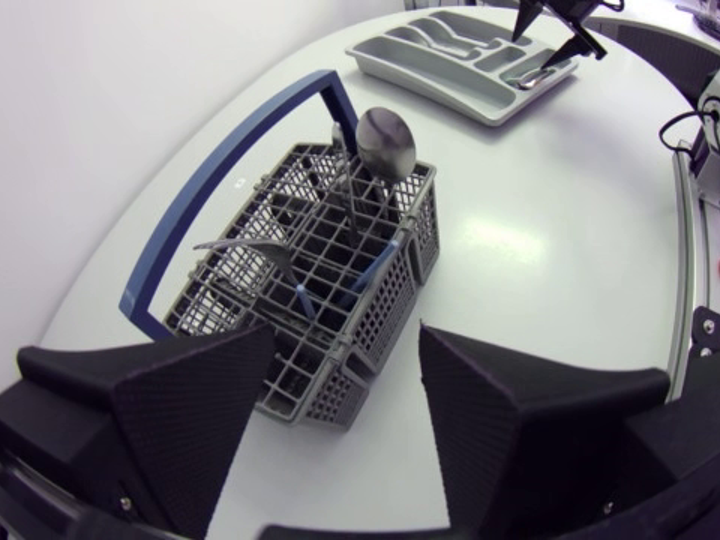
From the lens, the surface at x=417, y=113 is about 0.484 m away.
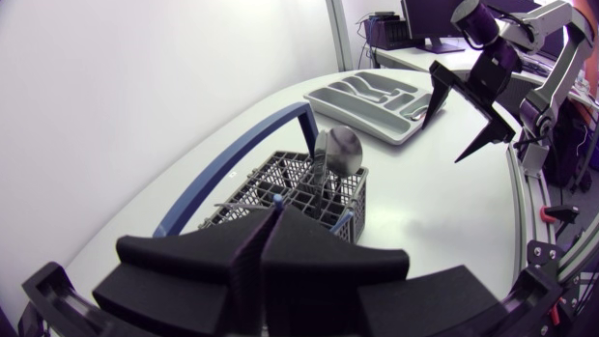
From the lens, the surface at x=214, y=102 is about 0.724 m away.
